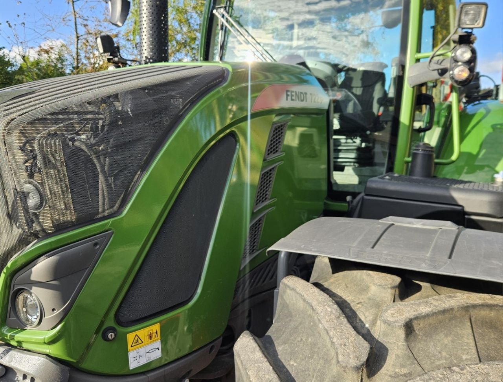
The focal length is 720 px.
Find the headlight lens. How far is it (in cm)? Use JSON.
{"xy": [28, 308], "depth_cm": 200.5}
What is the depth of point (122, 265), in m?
2.058
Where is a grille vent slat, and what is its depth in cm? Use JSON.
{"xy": [264, 187], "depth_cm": 244.9}
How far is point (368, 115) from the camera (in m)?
3.038
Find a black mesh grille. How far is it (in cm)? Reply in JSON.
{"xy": [181, 241], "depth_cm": 219.1}
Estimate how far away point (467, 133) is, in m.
3.271
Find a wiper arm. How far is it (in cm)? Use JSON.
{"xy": [239, 35], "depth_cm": 300.1}
